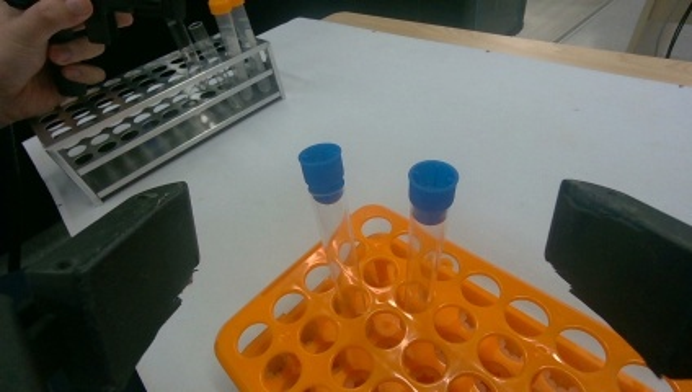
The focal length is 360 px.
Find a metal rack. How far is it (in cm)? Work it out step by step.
Position in the image: (159, 108)
Edges: (59, 164), (272, 52)
Size in pixels = √((272 - 59)² + (164 - 52)²) = 241 px
Actual size ≈ 24.1 cm
Depth = focal length × actual size / size in pixels = 360 × 24.1 / 241 = 36.0 cm
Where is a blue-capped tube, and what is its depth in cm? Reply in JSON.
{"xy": [320, 157], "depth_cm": 13.4}
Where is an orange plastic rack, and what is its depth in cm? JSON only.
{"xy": [498, 338], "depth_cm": 15.5}
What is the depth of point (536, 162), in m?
0.30
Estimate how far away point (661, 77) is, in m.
0.39
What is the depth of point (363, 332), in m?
0.16
